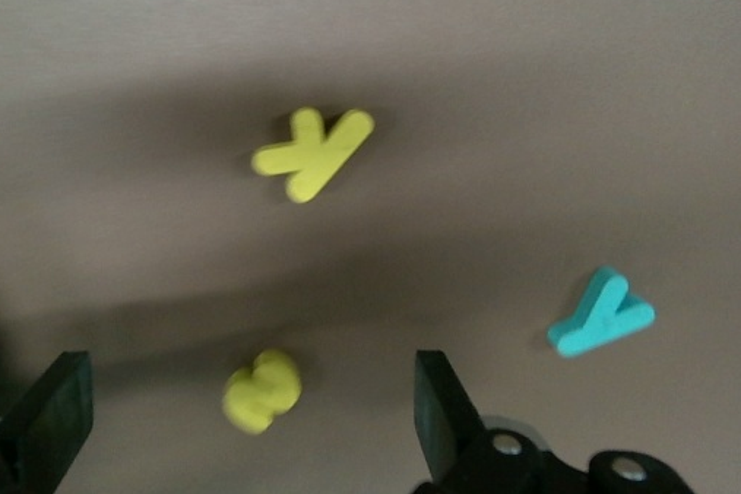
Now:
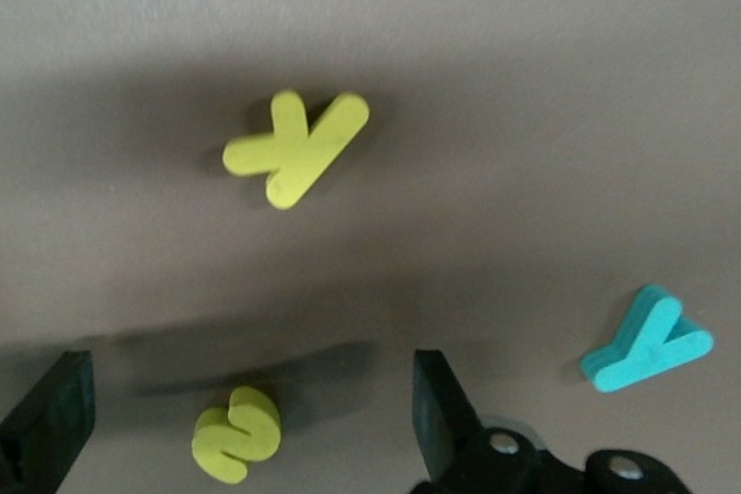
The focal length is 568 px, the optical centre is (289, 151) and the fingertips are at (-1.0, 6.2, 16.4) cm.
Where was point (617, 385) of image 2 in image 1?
[576, 350]
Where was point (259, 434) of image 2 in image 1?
[280, 391]
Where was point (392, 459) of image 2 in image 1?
[394, 415]
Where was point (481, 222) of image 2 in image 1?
[466, 214]
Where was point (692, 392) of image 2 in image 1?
[639, 356]
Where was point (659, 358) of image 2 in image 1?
[611, 327]
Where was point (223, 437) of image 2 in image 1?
[249, 393]
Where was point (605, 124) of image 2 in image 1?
[566, 134]
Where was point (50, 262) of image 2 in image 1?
[113, 245]
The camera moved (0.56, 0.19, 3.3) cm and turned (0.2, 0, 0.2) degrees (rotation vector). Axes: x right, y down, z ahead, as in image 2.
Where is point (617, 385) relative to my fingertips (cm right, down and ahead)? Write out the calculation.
Match in image 1: (576, 350)
Lens distortion: small
Without the rotation = (576, 350) rotated by (-0.2, 0, -0.2) degrees = (577, 351)
Shift in x = 577 - 617 = -40 px
Pixels from centre = 577 - 289 = 288 px
Depth = (focal length · move right - pixels from centre · move ahead) / shift = (568 · 0.56 - 288 · 3.3) / (-40) = (318.08 - 950.4) / (-40) = -632.32 / (-40) = 15.8 cm
Right of the camera = (x - centre x) · depth / focal length = (617 - 289) · 15.8 / 568 = 9.1 cm
Down from the camera = (y - centre y) · depth / focal length = (385 - 151) · 15.8 / 568 = 6.5 cm
From the fingertips = (right, down, depth) - fingertips = (9.1, 6.5, 15.8) - (-1.0, 6.2, 16.4) = (10.1, 0.3, -0.6) cm
Would the fingertips close on that exact spot? no
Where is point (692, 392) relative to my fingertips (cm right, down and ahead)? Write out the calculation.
Match in image 1: (639, 356)
Lens distortion: small
Without the rotation = (639, 356) rotated by (-0.2, 0, -0.2) degrees = (640, 357)
Shift in x = 640 - 692 = -52 px
Pixels from centre = 640 - 289 = 351 px
Depth = (focal length · move right - pixels from centre · move ahead) / shift = (568 · 0.56 - 351 · 3.3) / (-52) = (318.08 - 1158.3) / (-52) = -840.22 / (-52) = 16.2 cm
Right of the camera ≈ 11.6 cm
Down from the camera ≈ 7.0 cm
From the fingertips = (right, down, depth) - fingertips = (11.6, 7.0, 16.2) - (-1.0, 6.2, 16.4) = (12.6, 0.8, -0.2) cm
Would the fingertips close on that exact spot? no
